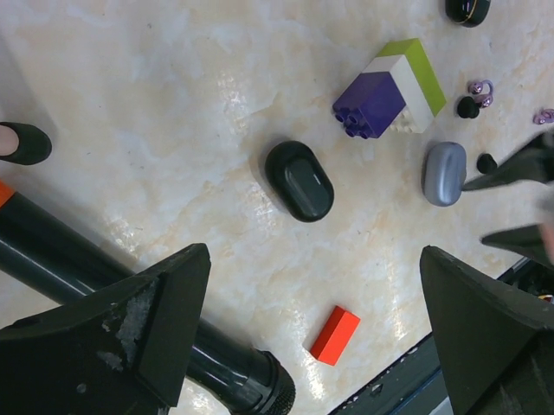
The estimated depth of pixel [360, 279] from the camera is 35 cm.
Between pixel [216, 86] and pixel [276, 296], the lens is nearest to pixel [216, 86].
Measured point to point, pixel [276, 296] and pixel [548, 316] are 24 cm apart.
Looking through the camera, pixel [218, 213] is about 26 cm away.
The segment joining pixel [216, 86] and pixel [408, 134] has a length of 18 cm.
Pixel [548, 316] sits 7 cm from the camera.
Pixel [408, 134] has a depth from the camera of 34 cm.
The real-world distance between pixel [218, 213] and pixel [360, 279] is approximately 16 cm.
